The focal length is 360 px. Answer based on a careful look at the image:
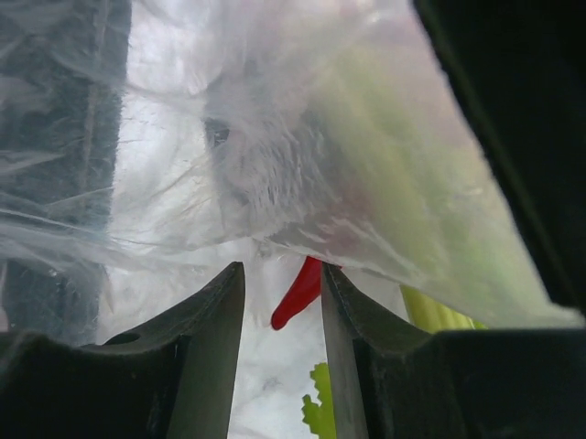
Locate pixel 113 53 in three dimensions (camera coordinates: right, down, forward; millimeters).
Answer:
(-141, -130, 274)

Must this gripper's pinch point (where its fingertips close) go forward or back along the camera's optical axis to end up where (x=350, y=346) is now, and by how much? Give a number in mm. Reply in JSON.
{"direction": "back", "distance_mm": 86}

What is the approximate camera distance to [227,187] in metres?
0.257

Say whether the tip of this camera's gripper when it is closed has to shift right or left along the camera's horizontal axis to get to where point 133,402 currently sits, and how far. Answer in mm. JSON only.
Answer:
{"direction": "left", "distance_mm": 19}

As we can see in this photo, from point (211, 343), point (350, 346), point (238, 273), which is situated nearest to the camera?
point (350, 346)

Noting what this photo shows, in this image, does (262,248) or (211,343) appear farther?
(262,248)

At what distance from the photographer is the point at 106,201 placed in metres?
0.261

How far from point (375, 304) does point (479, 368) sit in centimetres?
6.5

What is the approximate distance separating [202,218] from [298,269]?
7.7 cm

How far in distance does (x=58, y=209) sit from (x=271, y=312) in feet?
0.568

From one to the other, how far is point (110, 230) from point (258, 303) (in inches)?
4.69

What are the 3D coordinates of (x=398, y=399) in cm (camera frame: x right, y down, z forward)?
(1.3, 2.2, 4.5)

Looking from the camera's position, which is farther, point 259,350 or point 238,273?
point 259,350

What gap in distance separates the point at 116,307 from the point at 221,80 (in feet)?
0.588

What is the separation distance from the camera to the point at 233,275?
0.402 ft

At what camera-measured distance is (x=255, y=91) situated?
0.828ft

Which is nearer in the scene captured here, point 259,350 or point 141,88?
point 259,350

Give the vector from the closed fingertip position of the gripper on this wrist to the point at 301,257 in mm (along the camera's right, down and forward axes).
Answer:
(10, 6, 104)

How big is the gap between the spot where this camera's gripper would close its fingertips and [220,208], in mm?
122

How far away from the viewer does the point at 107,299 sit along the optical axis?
0.825ft

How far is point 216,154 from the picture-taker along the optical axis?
0.859 feet

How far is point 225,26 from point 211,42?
1.6cm

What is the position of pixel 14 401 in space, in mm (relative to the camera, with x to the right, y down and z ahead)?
(-25, 16, 32)

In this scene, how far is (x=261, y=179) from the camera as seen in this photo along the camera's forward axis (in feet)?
0.805

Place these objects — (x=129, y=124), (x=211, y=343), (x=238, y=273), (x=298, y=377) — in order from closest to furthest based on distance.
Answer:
1. (x=211, y=343)
2. (x=238, y=273)
3. (x=298, y=377)
4. (x=129, y=124)

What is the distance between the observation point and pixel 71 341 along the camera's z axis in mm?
251

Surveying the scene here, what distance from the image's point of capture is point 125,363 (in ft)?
0.148
